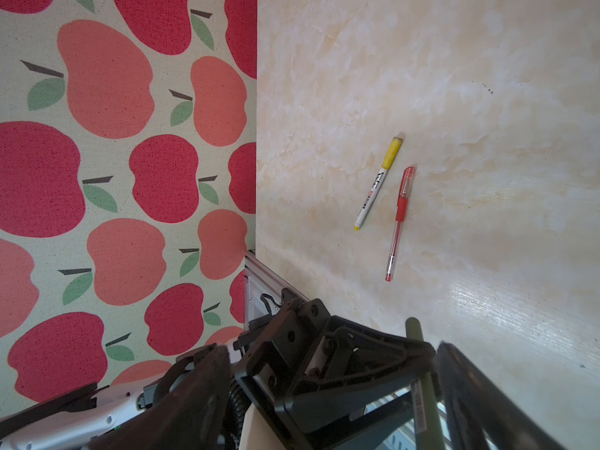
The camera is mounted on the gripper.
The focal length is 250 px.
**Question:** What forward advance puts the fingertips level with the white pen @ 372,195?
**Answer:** ~27.3 cm.

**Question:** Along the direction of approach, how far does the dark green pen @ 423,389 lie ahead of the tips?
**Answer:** ~1.1 cm.

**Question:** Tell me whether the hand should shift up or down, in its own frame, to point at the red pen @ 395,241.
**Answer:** Down.

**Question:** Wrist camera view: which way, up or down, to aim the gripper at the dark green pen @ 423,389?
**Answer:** Down.

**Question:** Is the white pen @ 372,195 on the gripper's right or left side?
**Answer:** Right.

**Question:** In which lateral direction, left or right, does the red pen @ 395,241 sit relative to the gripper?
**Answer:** Right.

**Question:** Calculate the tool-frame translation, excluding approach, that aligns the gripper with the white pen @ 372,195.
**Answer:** Right: 6.2 cm and down: 5.3 cm.

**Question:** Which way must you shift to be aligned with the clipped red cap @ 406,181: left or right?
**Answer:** Right.

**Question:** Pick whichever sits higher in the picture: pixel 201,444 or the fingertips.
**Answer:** The fingertips.

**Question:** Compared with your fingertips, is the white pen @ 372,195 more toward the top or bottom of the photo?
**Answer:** Top.

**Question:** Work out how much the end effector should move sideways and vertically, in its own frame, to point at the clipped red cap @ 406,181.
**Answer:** Right: 9.8 cm and down: 2.2 cm.

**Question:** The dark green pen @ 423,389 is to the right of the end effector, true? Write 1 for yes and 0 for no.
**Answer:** 1

